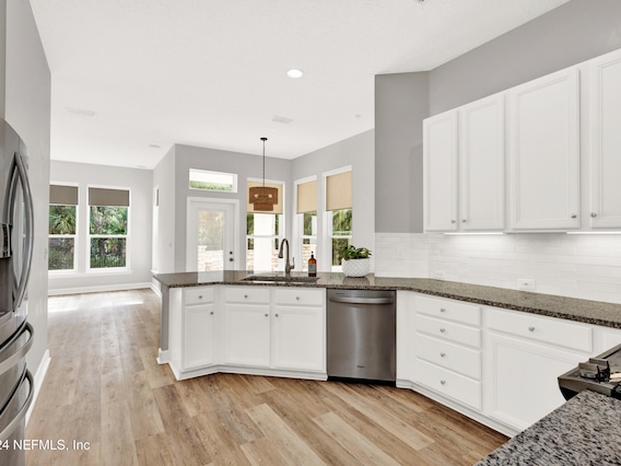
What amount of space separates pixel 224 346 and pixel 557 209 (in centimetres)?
296

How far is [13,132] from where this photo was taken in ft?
5.29

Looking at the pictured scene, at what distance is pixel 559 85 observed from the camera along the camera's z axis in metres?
2.28

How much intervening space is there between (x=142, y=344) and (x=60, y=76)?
316 cm

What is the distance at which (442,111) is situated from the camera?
3.46 meters

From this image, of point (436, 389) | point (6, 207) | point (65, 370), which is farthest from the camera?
point (65, 370)

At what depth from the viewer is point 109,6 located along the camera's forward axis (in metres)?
2.68

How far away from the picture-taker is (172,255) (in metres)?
6.63

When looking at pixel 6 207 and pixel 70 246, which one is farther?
pixel 70 246

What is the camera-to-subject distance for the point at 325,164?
661cm

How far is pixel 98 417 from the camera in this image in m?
2.64

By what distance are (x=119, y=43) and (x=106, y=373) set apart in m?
3.09

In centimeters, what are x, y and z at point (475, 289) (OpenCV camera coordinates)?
(136, 47, 286)

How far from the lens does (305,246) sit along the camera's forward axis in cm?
730

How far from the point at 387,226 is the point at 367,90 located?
168cm

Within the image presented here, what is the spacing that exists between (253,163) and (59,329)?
4.31 metres

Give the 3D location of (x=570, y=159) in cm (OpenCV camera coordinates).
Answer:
(168, -48, 223)

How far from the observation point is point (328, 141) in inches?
248

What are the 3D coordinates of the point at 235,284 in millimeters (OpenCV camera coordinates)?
(-704, 491, 3332)

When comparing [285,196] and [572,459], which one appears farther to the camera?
[285,196]

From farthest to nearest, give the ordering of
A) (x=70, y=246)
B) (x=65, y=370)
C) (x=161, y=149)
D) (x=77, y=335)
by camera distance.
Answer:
(x=70, y=246)
(x=161, y=149)
(x=77, y=335)
(x=65, y=370)

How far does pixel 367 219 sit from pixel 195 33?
11.4 ft

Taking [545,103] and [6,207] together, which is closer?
[6,207]
